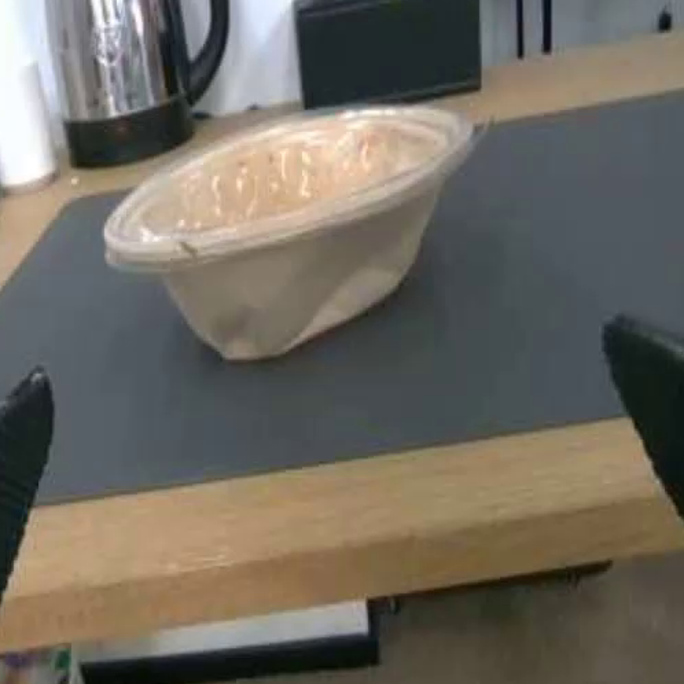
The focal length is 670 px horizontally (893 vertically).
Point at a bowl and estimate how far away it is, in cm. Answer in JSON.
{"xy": [276, 232], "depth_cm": 29.2}
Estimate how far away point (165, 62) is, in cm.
76.1
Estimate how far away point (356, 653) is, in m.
1.276
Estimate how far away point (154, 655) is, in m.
1.298
